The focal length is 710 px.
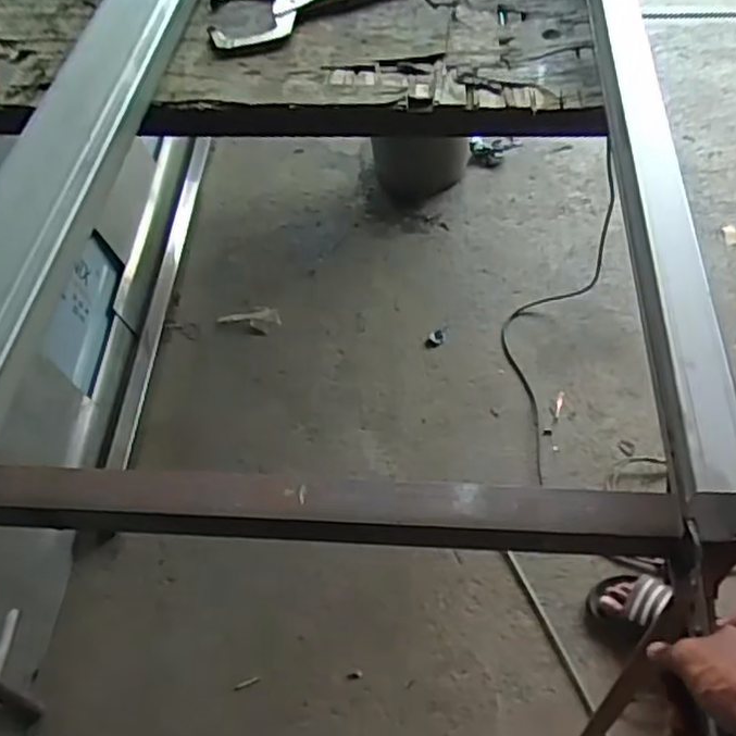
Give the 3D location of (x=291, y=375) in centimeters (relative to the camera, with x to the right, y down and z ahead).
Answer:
(-16.9, 1.8, 161.0)

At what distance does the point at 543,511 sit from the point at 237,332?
1266 mm

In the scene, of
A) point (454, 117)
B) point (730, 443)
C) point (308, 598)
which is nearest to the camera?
point (730, 443)

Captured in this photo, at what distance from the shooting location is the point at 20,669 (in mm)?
1174

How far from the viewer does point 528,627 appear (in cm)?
123.2

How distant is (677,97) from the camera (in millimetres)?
2101

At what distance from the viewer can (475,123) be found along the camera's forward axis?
83.5 centimetres

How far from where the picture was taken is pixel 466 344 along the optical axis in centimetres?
161.2

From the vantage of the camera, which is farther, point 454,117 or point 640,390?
point 640,390

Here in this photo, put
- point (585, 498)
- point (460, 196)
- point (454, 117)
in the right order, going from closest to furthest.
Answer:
point (585, 498)
point (454, 117)
point (460, 196)

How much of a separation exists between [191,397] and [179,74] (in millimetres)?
796

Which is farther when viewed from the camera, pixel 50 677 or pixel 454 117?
pixel 50 677

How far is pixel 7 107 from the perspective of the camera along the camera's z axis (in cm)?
87.9

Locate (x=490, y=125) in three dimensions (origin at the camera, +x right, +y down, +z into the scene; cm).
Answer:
(14.7, -28.8, 85.2)

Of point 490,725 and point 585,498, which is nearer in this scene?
point 585,498

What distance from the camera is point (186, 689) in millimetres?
1218

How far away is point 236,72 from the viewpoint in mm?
889

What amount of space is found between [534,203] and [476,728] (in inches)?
50.66

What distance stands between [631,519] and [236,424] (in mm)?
1134

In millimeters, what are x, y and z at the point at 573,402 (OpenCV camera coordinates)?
(442, 75, 1506)

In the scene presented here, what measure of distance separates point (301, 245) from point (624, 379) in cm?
87.3

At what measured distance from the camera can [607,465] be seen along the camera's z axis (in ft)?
4.637

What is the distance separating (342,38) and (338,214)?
1.010 m
